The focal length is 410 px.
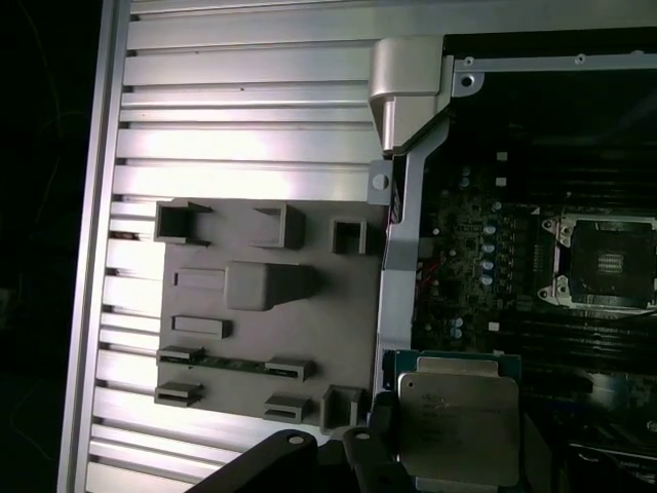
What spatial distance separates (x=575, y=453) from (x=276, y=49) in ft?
1.14

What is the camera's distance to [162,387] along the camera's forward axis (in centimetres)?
33.4

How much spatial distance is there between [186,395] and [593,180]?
1.135 ft

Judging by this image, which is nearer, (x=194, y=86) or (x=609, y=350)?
(x=609, y=350)

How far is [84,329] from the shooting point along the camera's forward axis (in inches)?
14.48

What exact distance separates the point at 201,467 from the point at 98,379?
0.12 m

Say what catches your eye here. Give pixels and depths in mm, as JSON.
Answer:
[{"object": "grey tray", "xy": [206, 379], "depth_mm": 341}, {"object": "green board", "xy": [482, 256], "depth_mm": 297}, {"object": "cpu", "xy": [457, 426], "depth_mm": 118}]

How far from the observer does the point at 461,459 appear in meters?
0.12

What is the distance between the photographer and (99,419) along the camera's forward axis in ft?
1.20

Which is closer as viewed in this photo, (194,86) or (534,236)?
(534,236)

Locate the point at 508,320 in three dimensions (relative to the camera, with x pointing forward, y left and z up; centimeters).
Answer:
(29.0, -13.0, -4.7)

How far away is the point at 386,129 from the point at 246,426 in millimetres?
261

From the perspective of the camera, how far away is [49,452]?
1356 millimetres

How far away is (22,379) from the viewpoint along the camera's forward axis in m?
1.40

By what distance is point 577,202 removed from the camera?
0.935 ft

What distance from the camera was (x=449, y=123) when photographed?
197mm

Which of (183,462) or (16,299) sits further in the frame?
(16,299)

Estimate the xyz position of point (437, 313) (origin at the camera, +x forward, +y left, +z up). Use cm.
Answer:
(30.0, -8.2, -4.4)
